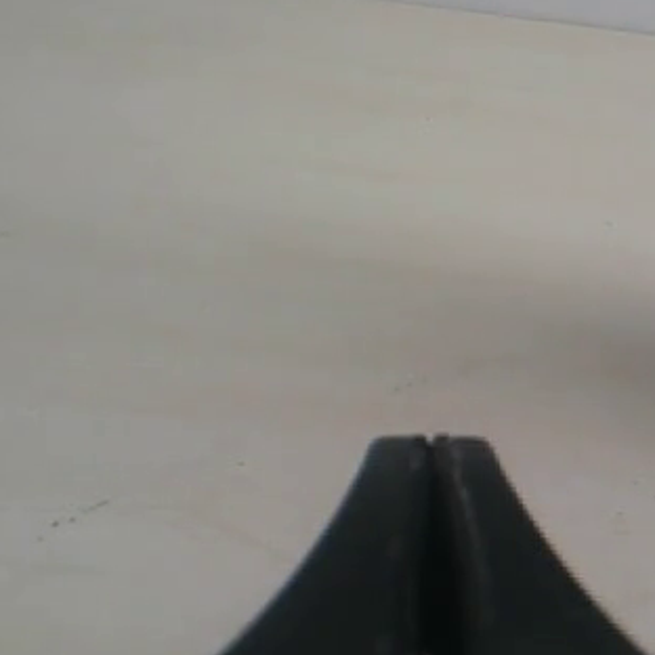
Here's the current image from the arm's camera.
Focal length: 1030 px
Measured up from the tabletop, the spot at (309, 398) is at 0.0 cm.
